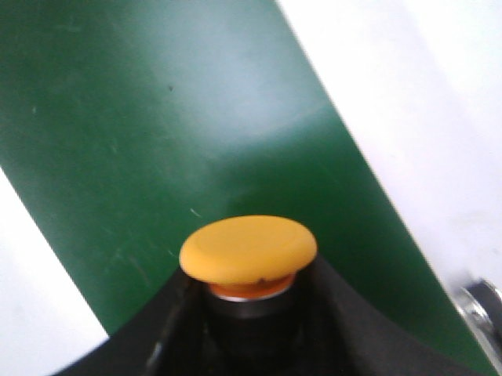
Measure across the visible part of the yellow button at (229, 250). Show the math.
Physical span: about 3.6 cm
Edges: (181, 253), (316, 246)
Span in the image = sqrt((316 - 181)^2 + (253 - 246)^2) = 135 px
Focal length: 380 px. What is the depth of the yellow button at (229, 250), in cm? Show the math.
Distance = focal length * physical span / span in the image = 380 * 3.6 / 135 = 10.1 cm
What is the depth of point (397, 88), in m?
0.226
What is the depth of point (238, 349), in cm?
9.4
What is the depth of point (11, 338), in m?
0.267
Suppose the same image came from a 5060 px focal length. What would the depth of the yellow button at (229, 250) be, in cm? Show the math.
Distance = focal length * physical span / span in the image = 5060 * 3.6 / 135 = 134.9 cm
